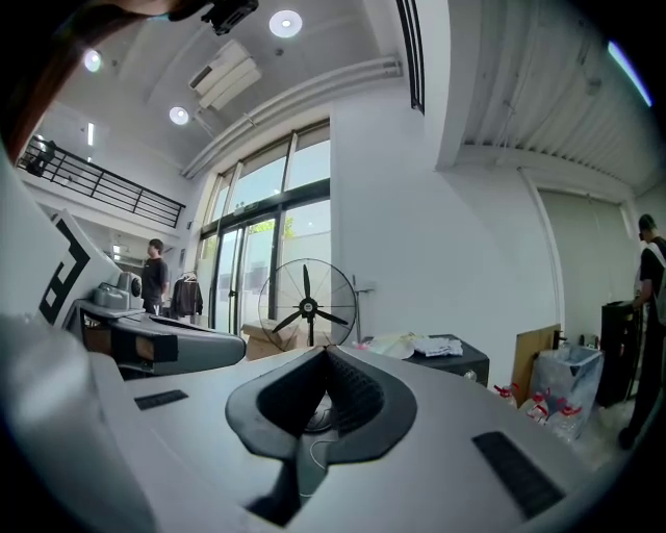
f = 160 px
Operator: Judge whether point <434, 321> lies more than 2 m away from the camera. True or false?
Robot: False.
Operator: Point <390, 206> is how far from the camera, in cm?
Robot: About 137.4 cm.
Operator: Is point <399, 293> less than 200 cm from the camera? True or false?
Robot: True.
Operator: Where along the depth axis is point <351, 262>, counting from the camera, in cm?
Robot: About 141.4 cm.
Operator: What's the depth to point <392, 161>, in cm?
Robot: About 143.9 cm.
